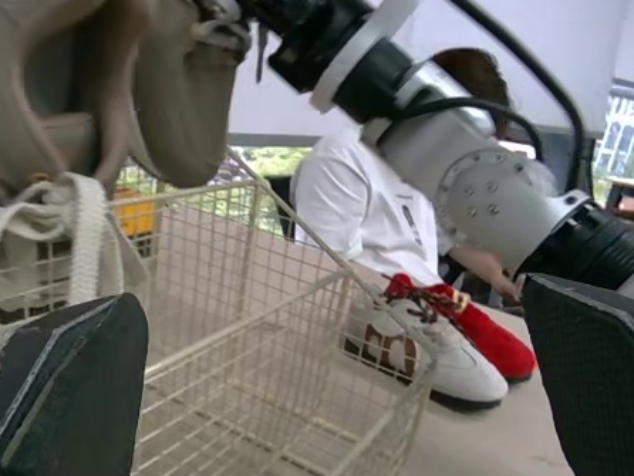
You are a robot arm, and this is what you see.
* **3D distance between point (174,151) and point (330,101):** 90 millimeters
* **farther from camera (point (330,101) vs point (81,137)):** point (330,101)
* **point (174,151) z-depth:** 289 millimeters
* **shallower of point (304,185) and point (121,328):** point (121,328)
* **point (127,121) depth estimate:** 242 millimeters
